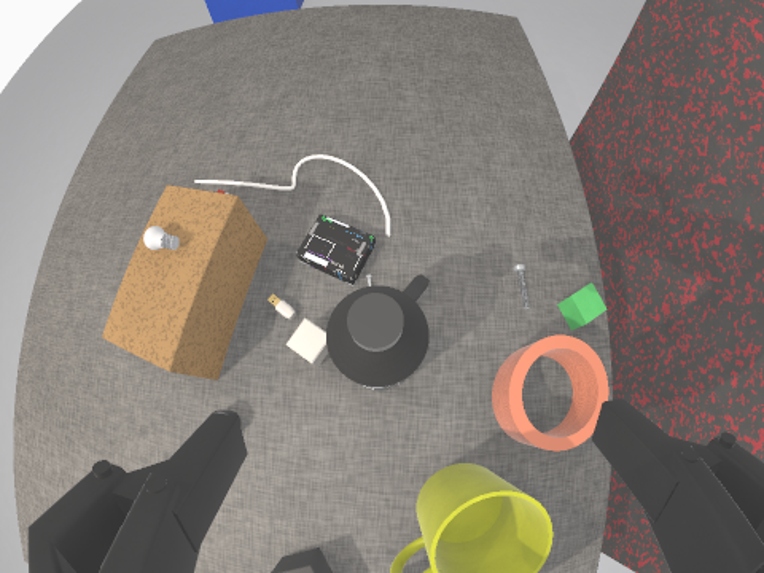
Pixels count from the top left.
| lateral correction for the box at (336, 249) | left |
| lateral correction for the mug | right |
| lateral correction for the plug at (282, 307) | left |
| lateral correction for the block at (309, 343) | left |
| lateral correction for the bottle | left |
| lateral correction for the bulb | left |
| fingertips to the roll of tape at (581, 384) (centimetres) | 27.6 |
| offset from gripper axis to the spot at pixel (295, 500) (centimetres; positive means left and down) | 9.1, 20.0 |
